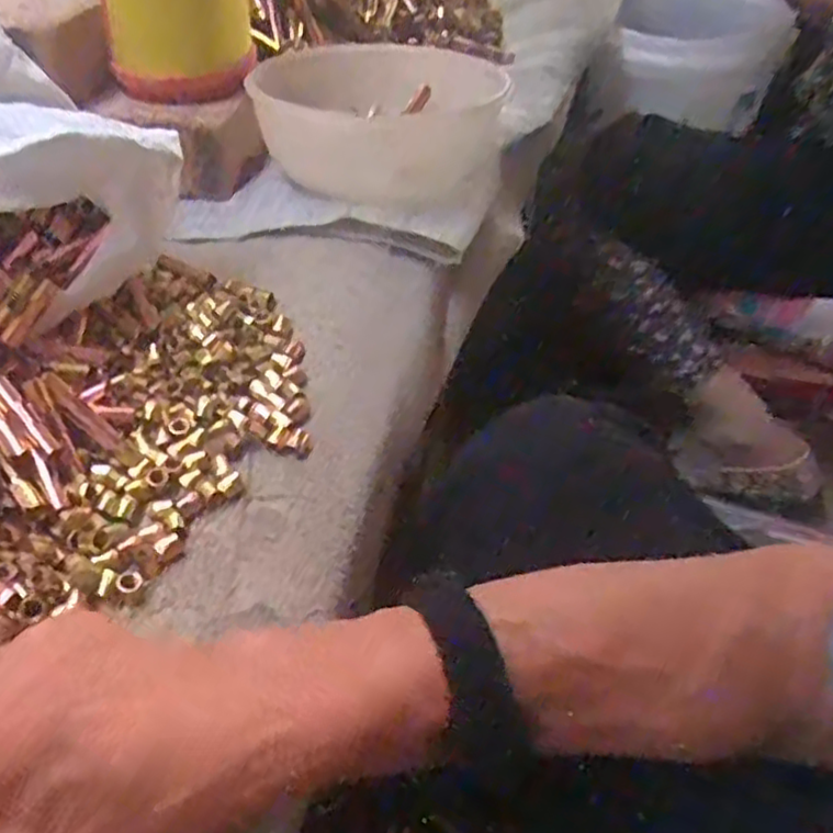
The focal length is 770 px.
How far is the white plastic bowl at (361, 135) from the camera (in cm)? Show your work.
Opposite edges: (244, 84), (508, 97)
Actual span ≈ 17.2 cm
Span in the image = √((508 − 244)² + (97 − 84)²) = 264 px
Depth = focal length × actual span ÷ span in the image = 770 × 17.2 ÷ 264 = 50.2 cm
